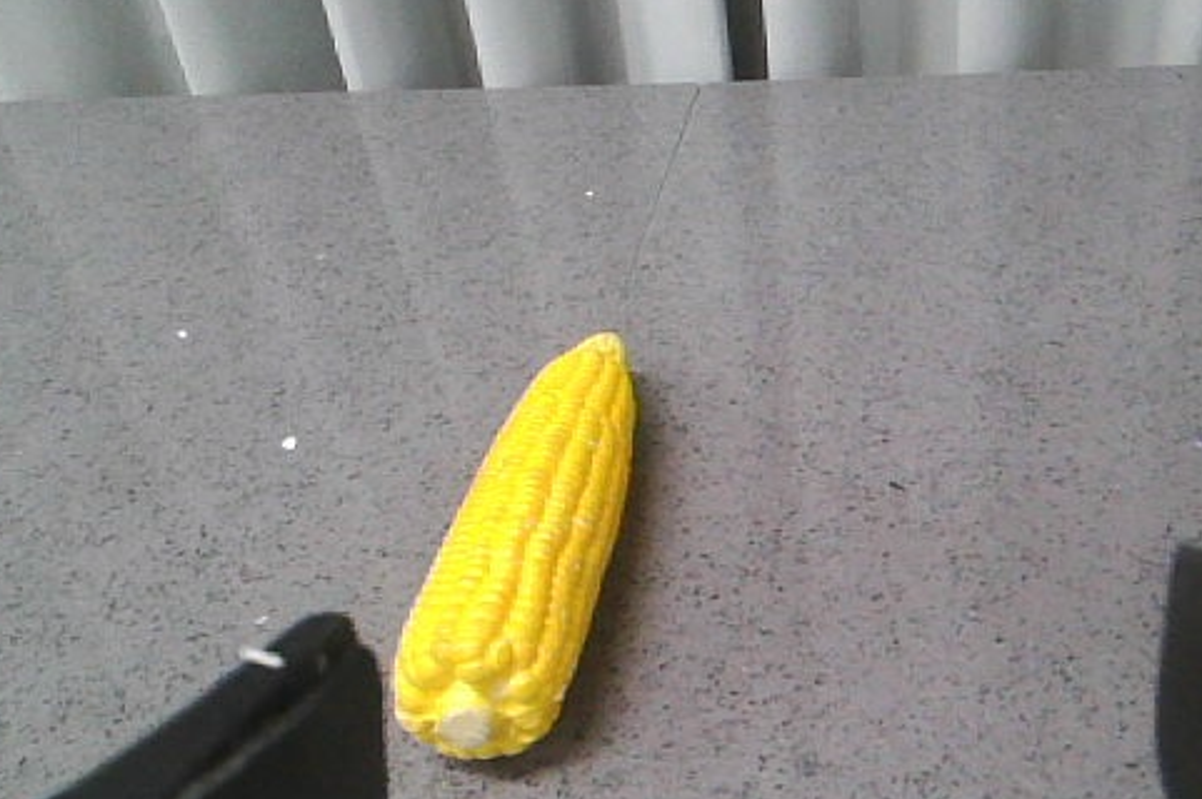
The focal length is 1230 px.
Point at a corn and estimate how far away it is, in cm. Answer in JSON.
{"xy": [498, 622], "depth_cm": 32.2}
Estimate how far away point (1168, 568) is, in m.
0.38
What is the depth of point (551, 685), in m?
0.33
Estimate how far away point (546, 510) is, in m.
0.36
